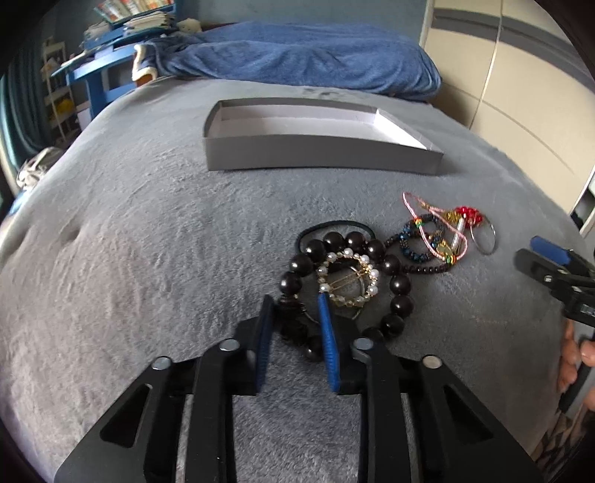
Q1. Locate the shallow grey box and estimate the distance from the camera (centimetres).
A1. <320, 154>, 21.5 centimetres

